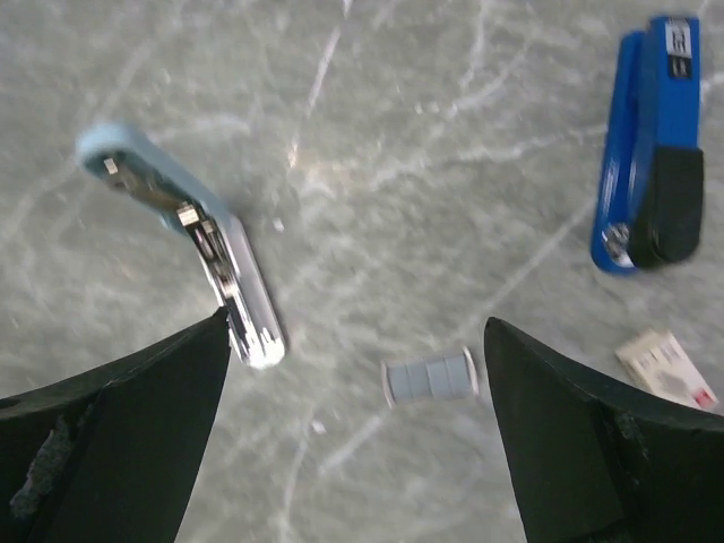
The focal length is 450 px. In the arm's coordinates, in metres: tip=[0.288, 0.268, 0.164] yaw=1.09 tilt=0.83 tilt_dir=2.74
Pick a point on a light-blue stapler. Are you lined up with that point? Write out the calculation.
Light-blue stapler: at (187, 227)
Going straight down, the gripper lands at: (385, 286)
Error right in the picture ≈ -0.115 m
Error up in the picture ≈ 0.038 m
Picture right, in the arm's axes = (cos(yaw), sin(yaw)) = (cos(1.09), sin(1.09)) = (0.462, 0.887)
Picture up, in the arm's axes = (-sin(yaw), cos(yaw)) = (-0.887, 0.462)
Move = error right · picture right + error up · picture up = -0.115 · (0.462, 0.887) + 0.038 · (-0.887, 0.462) = (-0.087, -0.084) m
New position = tip + move = (0.288, 0.268) + (-0.087, -0.084) = (0.201, 0.184) m
Length of the move = √((-0.087)² + (-0.084)²) = 0.121 m
Lined up (within 0.02 m)? 0.121 ≥ 0.02, so no
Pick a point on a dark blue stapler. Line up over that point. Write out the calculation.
Dark blue stapler: at (651, 147)
Going straight down, the gripper lands at: (385, 286)
Error right in the picture ≈ 0.149 m
Error up in the picture ≈ 0.080 m
Picture right, in the arm's axes = (cos(yaw), sin(yaw)) = (cos(1.09), sin(1.09)) = (0.462, 0.887)
Picture up, in the arm's axes = (-sin(yaw), cos(yaw)) = (-0.887, 0.462)
Move = error right · picture right + error up · picture up = 0.149 · (0.462, 0.887) + 0.080 · (-0.887, 0.462) = (-0.002, 0.169) m
New position = tip + move = (0.288, 0.268) + (-0.002, 0.169) = (0.286, 0.437) m
Length of the move = √((-0.002)² + 0.169²) = 0.169 m
Lined up before moving (within 0.02 m)? 0.169 ≥ 0.02, so no
